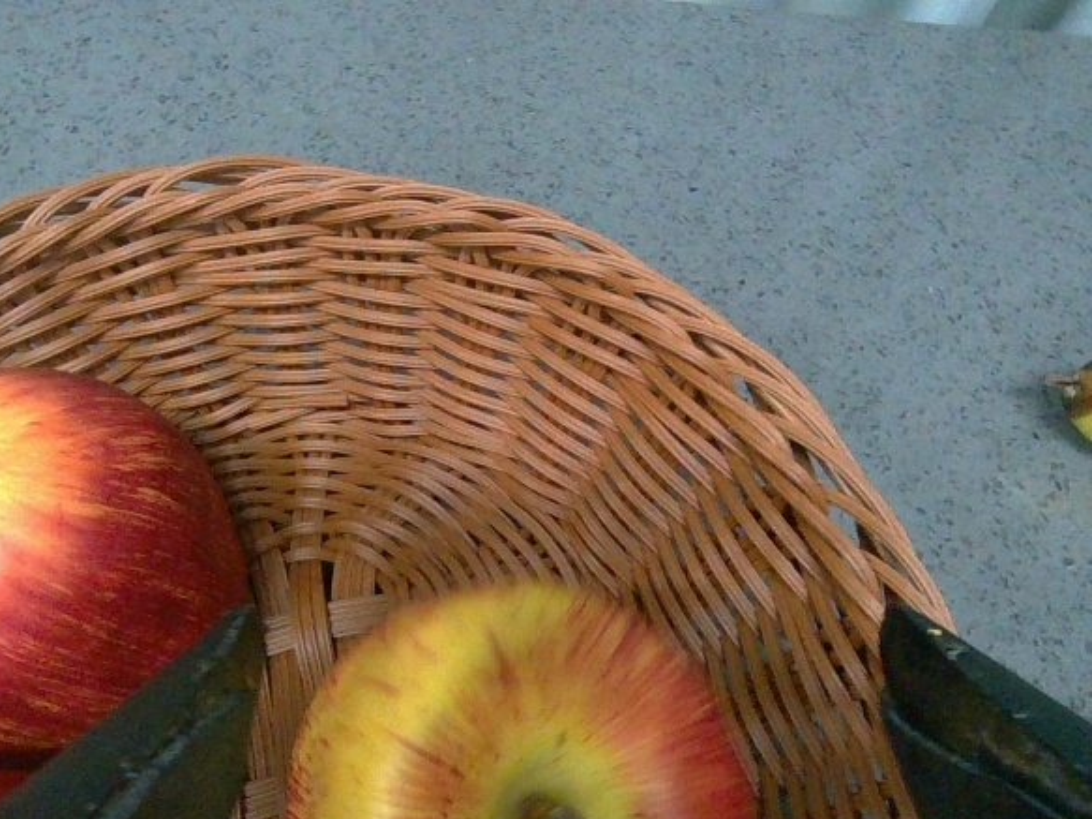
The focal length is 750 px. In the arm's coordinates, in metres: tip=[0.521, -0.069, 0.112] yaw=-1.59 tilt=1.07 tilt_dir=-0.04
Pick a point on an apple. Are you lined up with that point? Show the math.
Apple: at (523, 748)
Going straight down, the gripper lands at: (551, 632)
Offset right in the image ≈ -0.004 m
Offset up in the image ≈ -0.016 m
Image right, in the arm's axes = (cos(yaw), sin(yaw)) = (cos(-1.59), sin(-1.59)) = (-0.019, -1.000)
Image up, in the arm's axes = (-sin(yaw), cos(yaw)) = (1.000, -0.019)
Move = offset right × image right + offset up × image up = -0.004 × (-0.019, -1.000) + (-0.016) × (1.000, -0.019) = (-0.016, 0.004) m
Target = tip + move = (0.521, -0.069) + (-0.016, 0.004) = (0.505, -0.065) m
Distance to move = √((-0.016)² + 0.004²) = 0.016 m
Lined up (within 0.02 m)? 0.016 < 0.02, so yes
